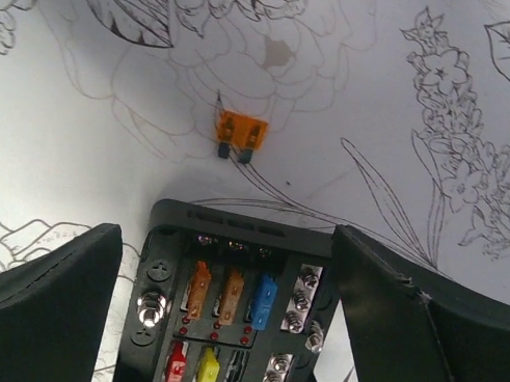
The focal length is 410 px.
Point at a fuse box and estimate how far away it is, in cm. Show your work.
Location: (234, 302)
Edges: (129, 310), (321, 349)
Size in pixels = √((321 − 129)² + (349 − 310)²) = 196 px
Actual size ≈ 8.0 cm
Distance = focal length × actual size ÷ size in pixels = 410 × 8.0 ÷ 196 = 16.7 cm
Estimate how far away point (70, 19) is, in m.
0.15
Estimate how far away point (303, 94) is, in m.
0.17
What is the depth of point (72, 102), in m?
0.15
